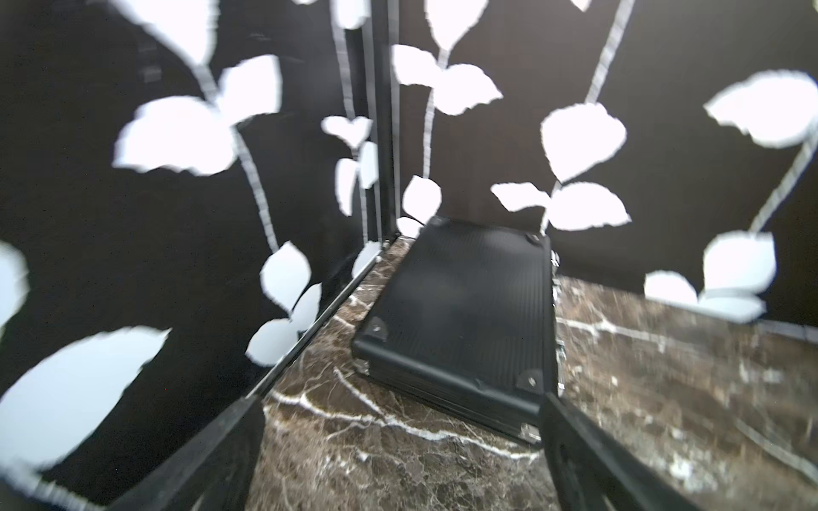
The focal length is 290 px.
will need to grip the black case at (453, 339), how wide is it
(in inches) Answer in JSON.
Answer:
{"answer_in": 7.7}
